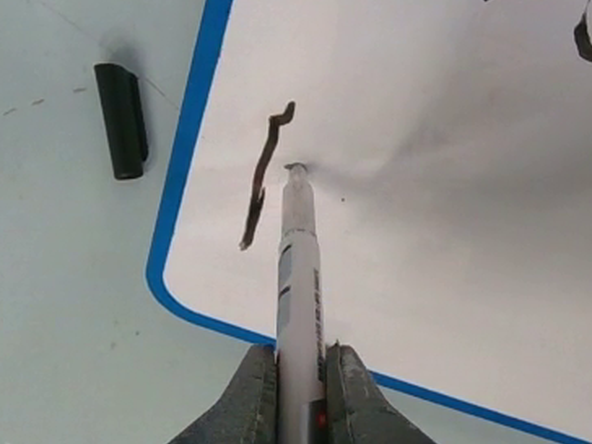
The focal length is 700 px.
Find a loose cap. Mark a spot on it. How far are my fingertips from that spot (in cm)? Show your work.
Where the fingertips would meet: pixel (305, 361), depth ≈ 14.9 cm
Loose cap: pixel (121, 121), depth ≈ 25.7 cm
Ahead = object depth - fingertip depth = 25.7 - 14.9 = 10.8 cm
Right of the fingertips ≈ -6.8 cm
Down from the fingertips ≈ -7.6 cm
Distance = √(ahead² + right² + down²) = √(10.8² + (-6.8)² + (-7.6)²) = 14.9 cm
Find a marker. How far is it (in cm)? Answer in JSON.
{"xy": [300, 270], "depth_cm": 15.6}
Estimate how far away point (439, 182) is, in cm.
18.5
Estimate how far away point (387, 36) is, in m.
0.158
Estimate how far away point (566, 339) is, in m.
0.222
